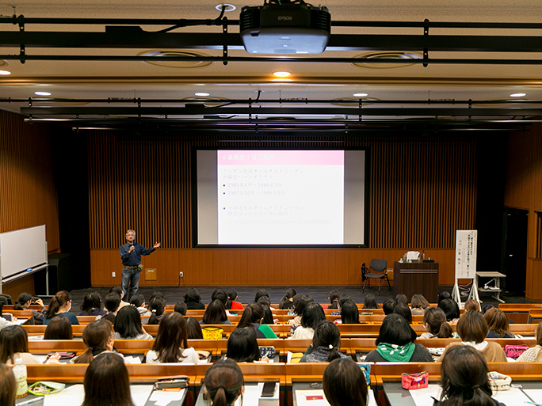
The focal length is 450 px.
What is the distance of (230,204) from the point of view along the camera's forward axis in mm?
11841

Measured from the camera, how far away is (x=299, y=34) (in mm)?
2923

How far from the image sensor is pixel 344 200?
1184 cm

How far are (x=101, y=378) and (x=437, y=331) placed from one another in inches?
144

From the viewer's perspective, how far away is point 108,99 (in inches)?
323

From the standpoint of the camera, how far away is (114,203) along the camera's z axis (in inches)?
471

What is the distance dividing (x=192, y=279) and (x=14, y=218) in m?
4.40

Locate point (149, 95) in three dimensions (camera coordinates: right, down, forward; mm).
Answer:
(-2140, -1896, 7961)

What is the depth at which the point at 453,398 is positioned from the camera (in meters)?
2.40

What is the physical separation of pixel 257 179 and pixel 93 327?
27.5 ft

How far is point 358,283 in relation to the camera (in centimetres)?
1192

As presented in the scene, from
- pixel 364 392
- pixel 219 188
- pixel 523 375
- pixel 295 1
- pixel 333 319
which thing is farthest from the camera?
pixel 219 188

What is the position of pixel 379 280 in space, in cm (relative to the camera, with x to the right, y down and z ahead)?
(283, 202, 1163)

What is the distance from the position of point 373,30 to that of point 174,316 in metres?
3.27

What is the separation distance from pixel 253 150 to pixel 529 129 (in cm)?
671

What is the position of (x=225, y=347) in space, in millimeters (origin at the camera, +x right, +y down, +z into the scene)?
(-454, 1445, 4493)

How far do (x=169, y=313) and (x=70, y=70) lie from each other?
394cm

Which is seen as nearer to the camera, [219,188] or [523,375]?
[523,375]

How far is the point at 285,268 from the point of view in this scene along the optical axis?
11.9 meters

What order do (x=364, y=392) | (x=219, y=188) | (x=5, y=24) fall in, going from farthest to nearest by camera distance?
(x=219, y=188) → (x=5, y=24) → (x=364, y=392)

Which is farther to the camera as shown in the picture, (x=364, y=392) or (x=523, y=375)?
(x=523, y=375)

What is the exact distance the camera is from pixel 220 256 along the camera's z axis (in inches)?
470

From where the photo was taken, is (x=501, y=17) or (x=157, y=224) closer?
(x=501, y=17)
